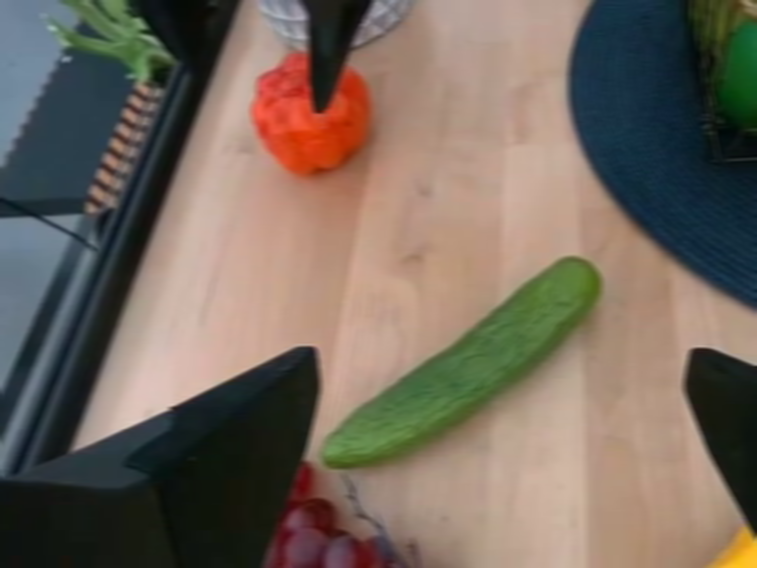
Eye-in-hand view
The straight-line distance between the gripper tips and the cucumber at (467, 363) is 5 inches.
